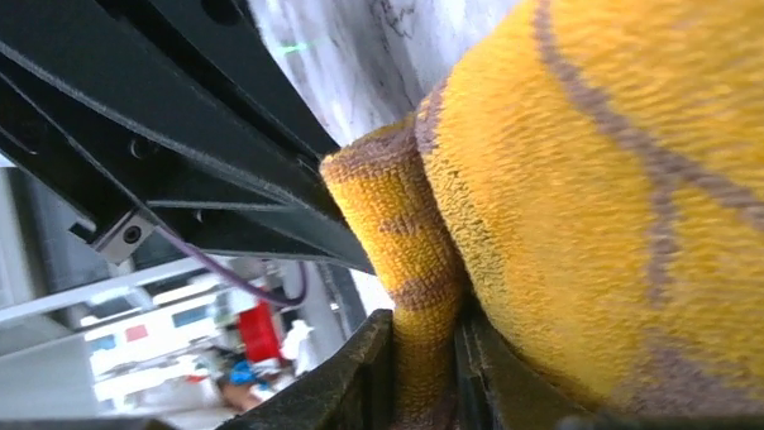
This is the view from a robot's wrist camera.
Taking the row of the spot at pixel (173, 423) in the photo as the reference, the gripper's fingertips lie above it.
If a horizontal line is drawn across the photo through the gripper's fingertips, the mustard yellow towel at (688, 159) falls above it.
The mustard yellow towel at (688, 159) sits 9.4 cm from the gripper's fingertips.
